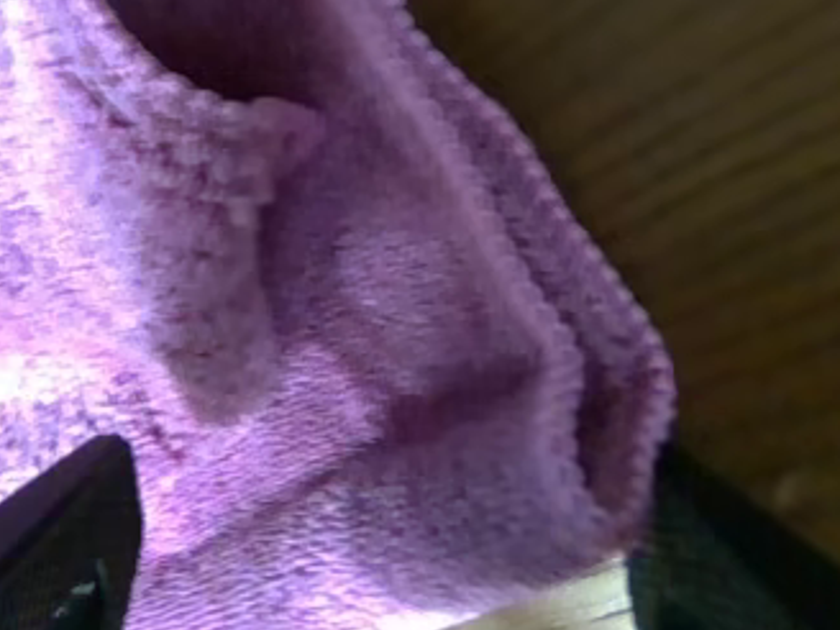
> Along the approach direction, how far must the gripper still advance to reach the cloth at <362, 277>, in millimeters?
15mm.
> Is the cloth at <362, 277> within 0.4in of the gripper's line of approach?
No.
